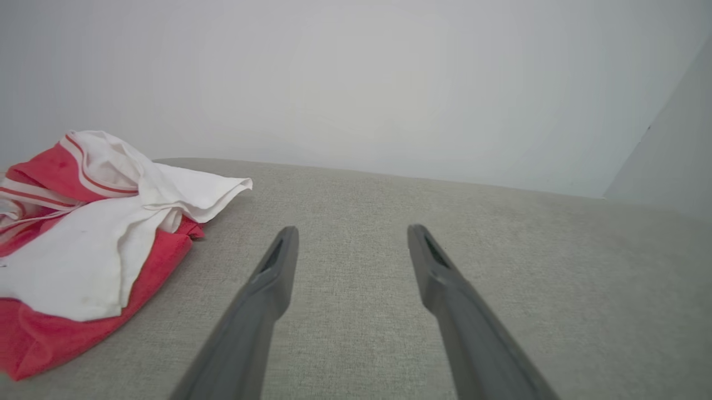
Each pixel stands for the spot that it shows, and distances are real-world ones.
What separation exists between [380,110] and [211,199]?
14.70 inches

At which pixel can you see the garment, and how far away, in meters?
(83,250), 0.186 meters

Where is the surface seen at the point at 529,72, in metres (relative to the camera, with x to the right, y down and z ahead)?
(0.333, -0.230, 0.511)

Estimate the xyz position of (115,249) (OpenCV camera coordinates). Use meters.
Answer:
(-0.167, 0.039, 0.187)

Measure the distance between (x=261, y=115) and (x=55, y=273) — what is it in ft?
1.38

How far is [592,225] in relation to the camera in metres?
0.37

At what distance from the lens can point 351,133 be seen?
1.857 ft

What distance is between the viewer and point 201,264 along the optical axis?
25.1 centimetres

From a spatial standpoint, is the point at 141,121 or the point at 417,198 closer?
the point at 417,198

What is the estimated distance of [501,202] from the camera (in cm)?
39.6

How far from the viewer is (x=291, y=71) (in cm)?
49.7

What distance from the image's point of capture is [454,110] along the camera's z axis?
0.55 meters

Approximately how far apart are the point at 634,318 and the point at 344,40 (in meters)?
0.52

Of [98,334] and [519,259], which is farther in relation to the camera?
[519,259]

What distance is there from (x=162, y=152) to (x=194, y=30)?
26.2cm

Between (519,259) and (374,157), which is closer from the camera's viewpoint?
(519,259)

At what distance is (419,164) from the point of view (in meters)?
0.61

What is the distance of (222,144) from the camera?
0.57 m
